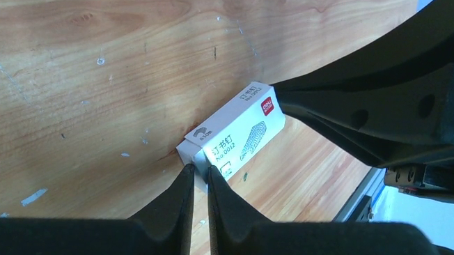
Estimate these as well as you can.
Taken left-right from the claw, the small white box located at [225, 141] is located 1.3 cm to the right.
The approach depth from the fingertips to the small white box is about 1.3 cm.
